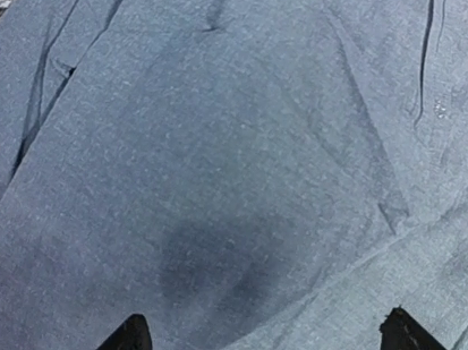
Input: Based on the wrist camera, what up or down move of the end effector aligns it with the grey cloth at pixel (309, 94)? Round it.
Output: Up by 4cm
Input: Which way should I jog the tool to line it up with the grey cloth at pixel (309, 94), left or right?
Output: Right
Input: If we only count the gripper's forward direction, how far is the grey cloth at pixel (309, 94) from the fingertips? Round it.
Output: 8cm
